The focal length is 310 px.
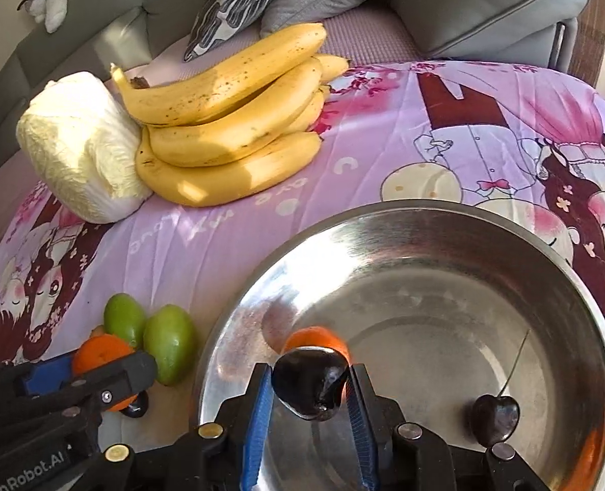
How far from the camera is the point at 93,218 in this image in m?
0.277

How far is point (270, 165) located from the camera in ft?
0.824

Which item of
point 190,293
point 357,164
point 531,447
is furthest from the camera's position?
point 357,164

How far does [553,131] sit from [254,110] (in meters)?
0.276

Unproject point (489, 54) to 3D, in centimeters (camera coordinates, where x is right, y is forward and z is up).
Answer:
(24.6, 31.0, 27.1)

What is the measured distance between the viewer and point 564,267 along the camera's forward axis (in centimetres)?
12.7

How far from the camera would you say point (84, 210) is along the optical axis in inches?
10.21

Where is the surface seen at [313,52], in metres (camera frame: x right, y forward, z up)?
(0.009, 0.226, 0.162)

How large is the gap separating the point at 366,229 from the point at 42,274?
1.320ft

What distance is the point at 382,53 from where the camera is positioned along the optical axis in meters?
0.375

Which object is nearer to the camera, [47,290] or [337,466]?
[337,466]

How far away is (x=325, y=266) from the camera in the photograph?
187 millimetres

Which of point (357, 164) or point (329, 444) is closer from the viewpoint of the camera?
point (329, 444)

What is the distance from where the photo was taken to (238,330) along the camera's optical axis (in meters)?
0.168

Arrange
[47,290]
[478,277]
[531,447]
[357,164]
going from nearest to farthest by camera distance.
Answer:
[531,447]
[478,277]
[357,164]
[47,290]

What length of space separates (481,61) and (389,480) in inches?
17.69

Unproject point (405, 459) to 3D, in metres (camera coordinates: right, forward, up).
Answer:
(0.026, 0.062, -0.053)

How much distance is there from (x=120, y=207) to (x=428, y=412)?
311 mm

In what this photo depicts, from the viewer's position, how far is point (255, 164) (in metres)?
0.250

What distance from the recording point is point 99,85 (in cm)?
20.6

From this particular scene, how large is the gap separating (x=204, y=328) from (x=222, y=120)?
0.525 ft

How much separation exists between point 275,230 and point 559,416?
224 millimetres
